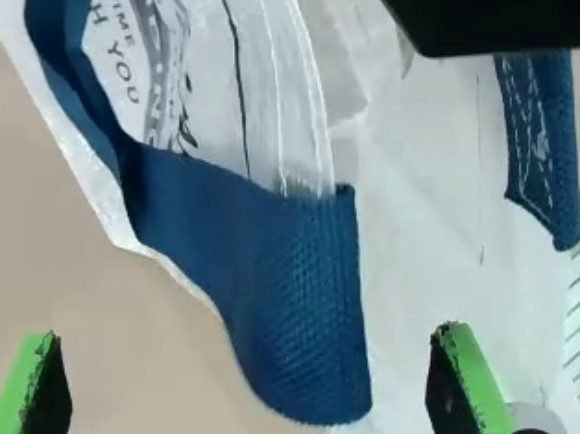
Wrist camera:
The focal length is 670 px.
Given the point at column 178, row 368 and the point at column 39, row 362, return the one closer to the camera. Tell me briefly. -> The point at column 39, row 362 sits closer.
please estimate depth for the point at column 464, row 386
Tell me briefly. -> 12.2 centimeters, roughly.
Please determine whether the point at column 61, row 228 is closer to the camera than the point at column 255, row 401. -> Yes.
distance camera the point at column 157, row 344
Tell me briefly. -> Roughly 39.2 centimeters from the viewpoint.
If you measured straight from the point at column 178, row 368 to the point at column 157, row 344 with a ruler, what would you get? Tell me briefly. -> About 2.1 centimeters, straight-line.
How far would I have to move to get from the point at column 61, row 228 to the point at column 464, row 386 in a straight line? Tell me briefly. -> That's roughly 28.6 centimeters.
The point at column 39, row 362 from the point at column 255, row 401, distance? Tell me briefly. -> Around 31.1 centimeters.
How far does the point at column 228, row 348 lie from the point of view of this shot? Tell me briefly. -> The depth is 40.7 centimeters.
